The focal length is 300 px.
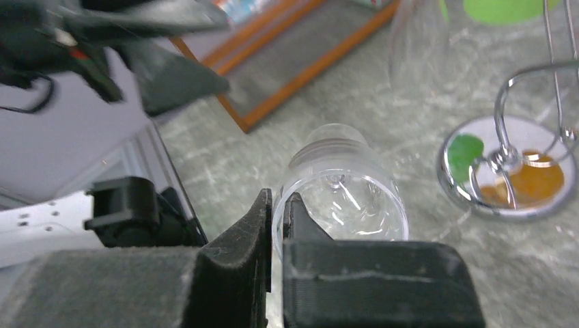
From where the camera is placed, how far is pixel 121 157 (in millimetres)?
613

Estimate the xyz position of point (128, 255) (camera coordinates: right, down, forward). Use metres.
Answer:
(-0.019, 0.011, 0.033)

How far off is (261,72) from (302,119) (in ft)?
0.522

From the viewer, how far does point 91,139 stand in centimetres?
59.8

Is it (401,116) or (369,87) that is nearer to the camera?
(401,116)

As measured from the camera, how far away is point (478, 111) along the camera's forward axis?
0.425 meters

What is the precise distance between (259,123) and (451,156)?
32.1cm

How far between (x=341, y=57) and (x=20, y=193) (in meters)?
0.695

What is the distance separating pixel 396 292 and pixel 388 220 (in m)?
0.122

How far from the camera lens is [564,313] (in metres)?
0.290

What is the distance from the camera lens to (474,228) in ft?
1.152

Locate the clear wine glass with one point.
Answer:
[341, 198]

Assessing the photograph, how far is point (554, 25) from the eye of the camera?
0.458 metres

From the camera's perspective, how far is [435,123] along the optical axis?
1.432 feet

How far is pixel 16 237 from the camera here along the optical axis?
31.1cm

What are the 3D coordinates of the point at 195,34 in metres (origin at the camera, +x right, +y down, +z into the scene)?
(-0.060, -0.077, 0.177)

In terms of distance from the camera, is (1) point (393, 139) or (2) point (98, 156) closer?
(1) point (393, 139)

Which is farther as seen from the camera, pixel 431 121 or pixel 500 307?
pixel 431 121
